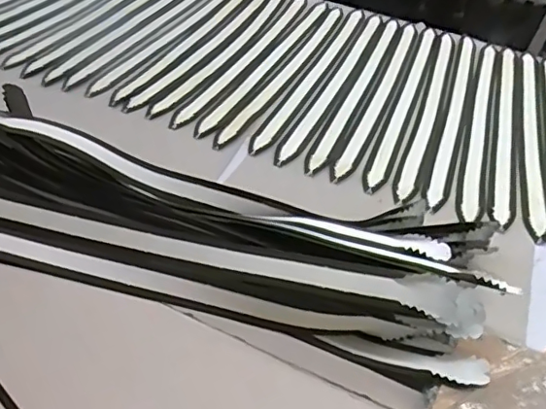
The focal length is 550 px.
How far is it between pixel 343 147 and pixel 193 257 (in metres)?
0.347

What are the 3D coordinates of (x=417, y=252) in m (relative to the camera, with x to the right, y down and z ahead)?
(0.142, 0.048, 0.566)

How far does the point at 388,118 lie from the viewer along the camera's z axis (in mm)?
889

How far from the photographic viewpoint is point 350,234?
58.2cm

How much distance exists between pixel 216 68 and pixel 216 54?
0.055m

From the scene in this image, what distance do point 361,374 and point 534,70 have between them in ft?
2.770

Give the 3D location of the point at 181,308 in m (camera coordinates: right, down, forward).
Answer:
(-0.087, 0.099, 0.512)

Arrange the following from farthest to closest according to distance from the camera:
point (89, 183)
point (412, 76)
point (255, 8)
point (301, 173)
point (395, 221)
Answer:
point (255, 8) > point (412, 76) > point (301, 173) > point (395, 221) > point (89, 183)

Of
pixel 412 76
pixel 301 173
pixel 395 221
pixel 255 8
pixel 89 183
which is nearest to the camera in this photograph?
pixel 89 183

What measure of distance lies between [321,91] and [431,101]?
0.187m

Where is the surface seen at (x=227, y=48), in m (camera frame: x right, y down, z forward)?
(-0.084, -0.283, 1.019)

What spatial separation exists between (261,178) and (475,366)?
13.16 inches

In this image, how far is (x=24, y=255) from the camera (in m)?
0.518

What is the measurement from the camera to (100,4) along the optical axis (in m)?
1.092

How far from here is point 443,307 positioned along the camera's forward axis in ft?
1.620

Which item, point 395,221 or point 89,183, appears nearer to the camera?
point 89,183

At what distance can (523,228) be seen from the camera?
0.718 meters

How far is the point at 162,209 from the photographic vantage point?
1.831 feet

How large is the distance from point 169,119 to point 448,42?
2.151 feet

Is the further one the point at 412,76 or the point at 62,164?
the point at 412,76

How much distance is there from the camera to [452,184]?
769 mm

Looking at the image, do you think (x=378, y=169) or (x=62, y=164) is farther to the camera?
(x=378, y=169)

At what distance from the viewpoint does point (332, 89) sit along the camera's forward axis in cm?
94.0
